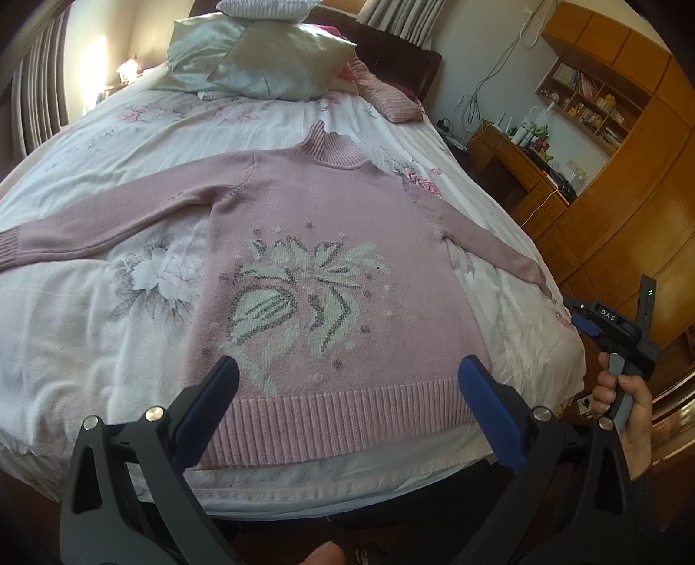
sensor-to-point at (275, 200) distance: 42.4 cm.
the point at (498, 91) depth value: 163.8 cm.
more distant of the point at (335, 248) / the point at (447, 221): The point at (447, 221).
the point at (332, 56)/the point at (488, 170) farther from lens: The point at (488, 170).
